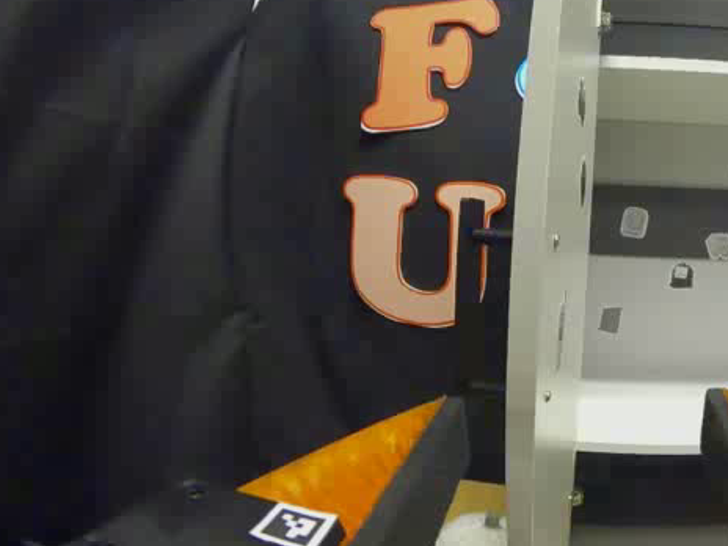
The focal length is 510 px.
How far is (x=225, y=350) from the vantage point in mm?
1070

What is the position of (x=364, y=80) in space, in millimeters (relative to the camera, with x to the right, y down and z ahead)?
(-19, -436, 973)

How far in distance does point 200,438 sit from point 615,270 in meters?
0.921

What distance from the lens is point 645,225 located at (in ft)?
2.141

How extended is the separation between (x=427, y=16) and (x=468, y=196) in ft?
1.426

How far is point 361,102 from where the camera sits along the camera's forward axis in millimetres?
982

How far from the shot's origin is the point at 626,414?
0.524m

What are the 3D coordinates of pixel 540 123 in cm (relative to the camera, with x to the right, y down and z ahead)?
(8.4, -8.3, 22.3)

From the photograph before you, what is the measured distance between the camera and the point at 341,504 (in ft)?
0.345

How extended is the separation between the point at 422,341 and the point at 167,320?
1.729 feet

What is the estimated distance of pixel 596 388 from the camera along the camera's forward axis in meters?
0.643

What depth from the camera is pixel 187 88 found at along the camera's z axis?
0.956m

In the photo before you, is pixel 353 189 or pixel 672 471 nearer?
pixel 672 471

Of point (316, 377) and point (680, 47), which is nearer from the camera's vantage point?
point (680, 47)

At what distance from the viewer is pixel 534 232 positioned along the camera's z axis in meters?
0.230

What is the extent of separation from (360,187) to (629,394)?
2.179 ft

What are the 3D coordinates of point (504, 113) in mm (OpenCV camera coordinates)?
(255, -339, 869)

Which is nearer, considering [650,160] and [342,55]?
[650,160]

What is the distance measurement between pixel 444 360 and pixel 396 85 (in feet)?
2.073

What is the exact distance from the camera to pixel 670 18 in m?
0.534

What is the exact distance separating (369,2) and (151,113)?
0.538m
